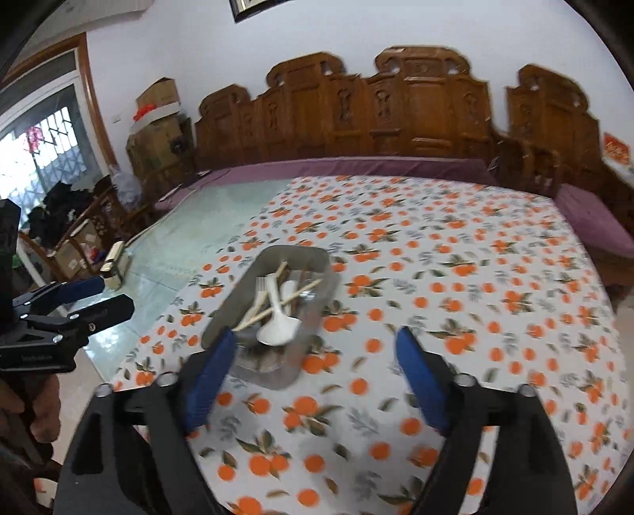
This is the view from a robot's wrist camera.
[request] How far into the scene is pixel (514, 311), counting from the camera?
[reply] Around 26.2 cm
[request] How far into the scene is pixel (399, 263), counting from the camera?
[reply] Around 39.0 cm
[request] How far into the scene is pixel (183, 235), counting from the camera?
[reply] Around 66.3 cm
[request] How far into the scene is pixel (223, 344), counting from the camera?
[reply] Around 10.8 cm
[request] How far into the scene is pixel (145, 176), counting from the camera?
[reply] Around 141.0 cm
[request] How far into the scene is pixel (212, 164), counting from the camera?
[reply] Around 175.9 cm
